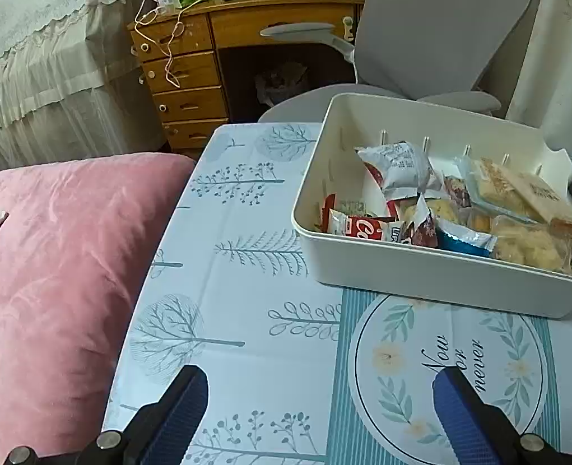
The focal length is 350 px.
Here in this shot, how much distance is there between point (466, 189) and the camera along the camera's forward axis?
1.149ft

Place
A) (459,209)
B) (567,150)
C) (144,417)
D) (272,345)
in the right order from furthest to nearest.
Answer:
(567,150) > (459,209) > (272,345) > (144,417)

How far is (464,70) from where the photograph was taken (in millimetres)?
642

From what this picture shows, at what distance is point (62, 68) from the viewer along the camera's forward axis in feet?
3.546

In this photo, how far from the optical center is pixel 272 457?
24.1 cm

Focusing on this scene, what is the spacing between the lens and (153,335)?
1.071ft

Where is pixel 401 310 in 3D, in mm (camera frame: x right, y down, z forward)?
(112, 74, 314)

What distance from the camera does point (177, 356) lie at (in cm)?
31.0

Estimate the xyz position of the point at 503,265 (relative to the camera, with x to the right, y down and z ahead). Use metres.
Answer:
(0.178, 0.022, 0.242)

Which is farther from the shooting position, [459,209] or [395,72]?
[395,72]

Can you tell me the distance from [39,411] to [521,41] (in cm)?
112.5

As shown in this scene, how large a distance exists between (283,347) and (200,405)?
0.210 metres

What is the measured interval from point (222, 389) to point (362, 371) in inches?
5.03

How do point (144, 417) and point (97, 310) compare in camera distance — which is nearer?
point (144, 417)

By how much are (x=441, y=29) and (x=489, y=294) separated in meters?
0.693

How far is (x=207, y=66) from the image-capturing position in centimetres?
115.7

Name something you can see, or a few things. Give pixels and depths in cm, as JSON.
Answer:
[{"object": "tree-patterned tablecloth", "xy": [235, 293], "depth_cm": 34.8}, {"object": "tan cracker packet", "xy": [526, 193], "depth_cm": 33.0}, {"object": "wooden desk", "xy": [207, 47], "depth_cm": 109.0}, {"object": "grey office chair", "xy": [437, 13], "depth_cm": 65.5}, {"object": "pink quilt", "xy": [50, 265], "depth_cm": 57.9}]

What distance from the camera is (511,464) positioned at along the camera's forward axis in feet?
0.180
